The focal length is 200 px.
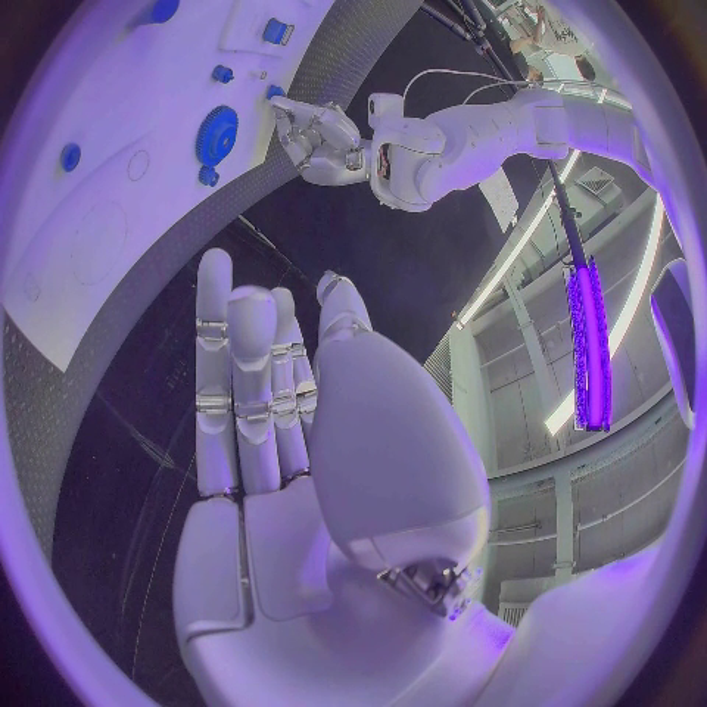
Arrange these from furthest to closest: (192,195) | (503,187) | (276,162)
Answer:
(503,187), (276,162), (192,195)

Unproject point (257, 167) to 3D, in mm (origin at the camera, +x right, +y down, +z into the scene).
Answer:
(-172, -283, 292)

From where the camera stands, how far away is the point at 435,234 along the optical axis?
0.952 metres

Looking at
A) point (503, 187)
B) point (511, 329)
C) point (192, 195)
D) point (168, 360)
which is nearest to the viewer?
point (192, 195)

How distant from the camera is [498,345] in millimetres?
2464

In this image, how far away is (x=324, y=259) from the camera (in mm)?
1005

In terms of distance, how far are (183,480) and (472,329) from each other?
3293 mm

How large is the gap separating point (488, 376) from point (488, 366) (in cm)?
13.3

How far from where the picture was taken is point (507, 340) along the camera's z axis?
7.773 feet

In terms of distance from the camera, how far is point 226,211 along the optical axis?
11.45 inches

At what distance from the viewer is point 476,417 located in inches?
78.56

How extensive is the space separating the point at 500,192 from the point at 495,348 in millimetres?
2244

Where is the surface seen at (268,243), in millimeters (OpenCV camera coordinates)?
(-418, -463, 949)

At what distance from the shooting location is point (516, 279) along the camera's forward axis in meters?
2.330

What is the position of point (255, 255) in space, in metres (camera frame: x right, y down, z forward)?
(-0.458, -0.387, 0.885)

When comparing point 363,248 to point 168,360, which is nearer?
point 168,360

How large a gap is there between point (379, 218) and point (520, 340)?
2.676 metres

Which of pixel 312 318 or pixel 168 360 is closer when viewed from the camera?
pixel 168 360

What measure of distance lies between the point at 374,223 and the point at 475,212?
1.950 feet

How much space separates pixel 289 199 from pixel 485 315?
9.209 feet

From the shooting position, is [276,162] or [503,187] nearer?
[276,162]

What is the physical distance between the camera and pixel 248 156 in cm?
24.5

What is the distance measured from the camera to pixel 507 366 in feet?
7.763
